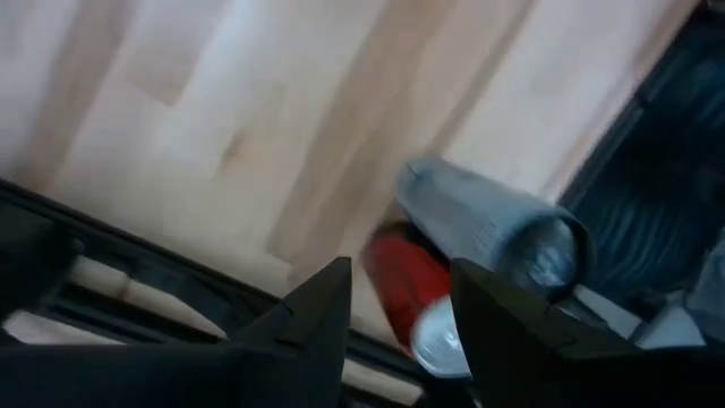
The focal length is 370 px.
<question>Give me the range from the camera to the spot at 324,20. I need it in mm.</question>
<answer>258mm.</answer>
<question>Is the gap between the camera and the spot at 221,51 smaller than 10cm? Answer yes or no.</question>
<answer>No.</answer>
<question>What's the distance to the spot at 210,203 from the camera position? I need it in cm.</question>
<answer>28.4cm.</answer>
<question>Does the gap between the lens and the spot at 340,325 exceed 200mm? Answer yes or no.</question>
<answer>No.</answer>
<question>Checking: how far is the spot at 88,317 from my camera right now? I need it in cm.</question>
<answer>27.3cm.</answer>
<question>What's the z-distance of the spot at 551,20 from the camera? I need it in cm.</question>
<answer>29.0cm.</answer>
